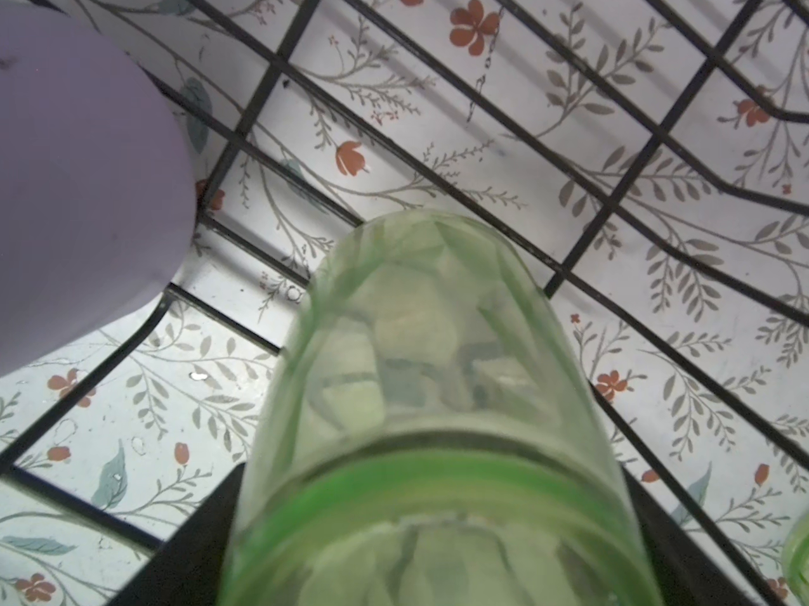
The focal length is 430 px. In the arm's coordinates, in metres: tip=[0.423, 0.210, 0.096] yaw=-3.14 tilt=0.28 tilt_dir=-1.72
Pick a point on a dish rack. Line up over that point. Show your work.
Dish rack: pixel (716, 605)
Where the gripper would land: (417, 340)
Offset right in the image ≈ 0.038 m
Offset up in the image ≈ 0.011 m, after correcting for the viewing angle (in raw pixels, the point is below the landing spot)
Image right, in the arm's axes = (cos(yaw), sin(yaw)) = (cos(-3.14), sin(-3.14)) = (-1.000, -0.002)
Image up, in the arm's axes = (-sin(yaw), cos(yaw)) = (0.002, -1.000)
Move = offset right × image right + offset up × image up = 0.038 × (-1.000, -0.002) + 0.011 × (0.002, -1.000) = (-0.038, -0.011) m
Goal = tip + move = (0.423, 0.210) + (-0.038, -0.011) = (0.385, 0.199) m
Length of the move = √((-0.038)² + (-0.011)²) = 0.040 m
Lined up to begin with (within 0.02 m)? 0.040 ≥ 0.02, so no
